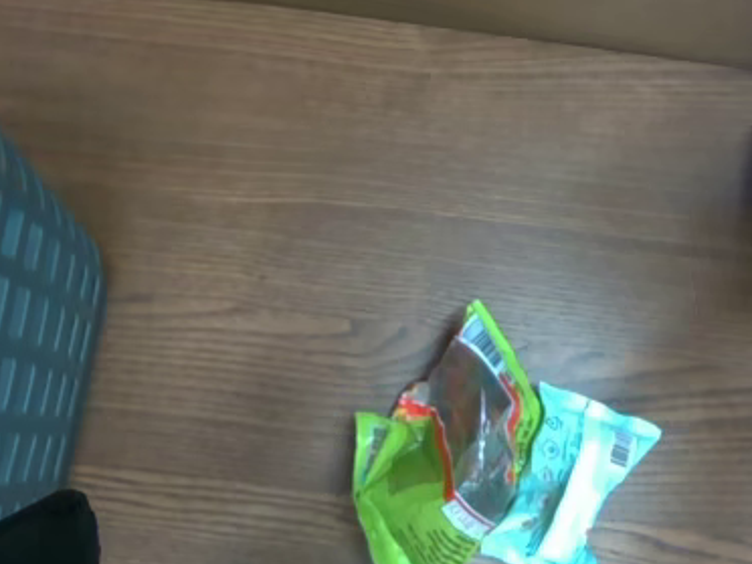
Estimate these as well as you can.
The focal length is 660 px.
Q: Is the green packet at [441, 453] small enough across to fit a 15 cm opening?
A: yes
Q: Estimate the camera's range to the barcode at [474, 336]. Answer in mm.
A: 431
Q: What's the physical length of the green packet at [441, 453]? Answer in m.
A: 0.144
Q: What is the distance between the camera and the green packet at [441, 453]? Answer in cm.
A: 40.8
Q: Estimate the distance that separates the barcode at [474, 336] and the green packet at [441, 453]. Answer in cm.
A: 7.8
